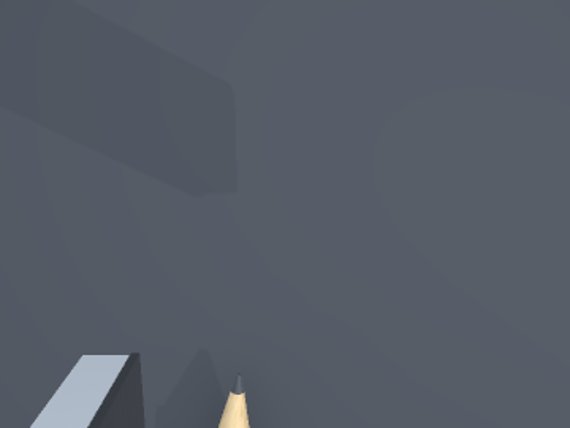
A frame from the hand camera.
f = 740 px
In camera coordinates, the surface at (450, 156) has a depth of 15.7 centimetres.
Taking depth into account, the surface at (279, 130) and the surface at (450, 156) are 3.7 centimetres apart.
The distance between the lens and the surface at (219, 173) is 15.8 centimetres.
